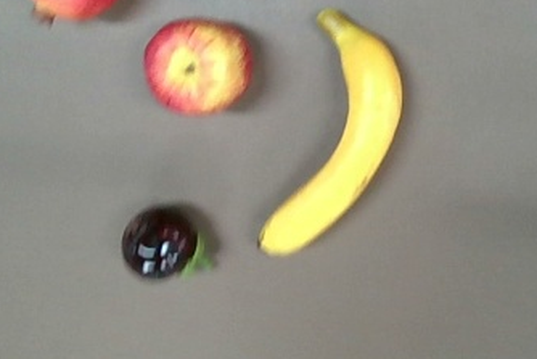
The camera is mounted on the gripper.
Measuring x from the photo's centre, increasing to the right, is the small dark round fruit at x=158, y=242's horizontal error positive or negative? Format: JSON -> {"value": "negative"}
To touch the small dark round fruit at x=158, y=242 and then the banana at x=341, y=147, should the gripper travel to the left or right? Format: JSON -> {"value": "right"}
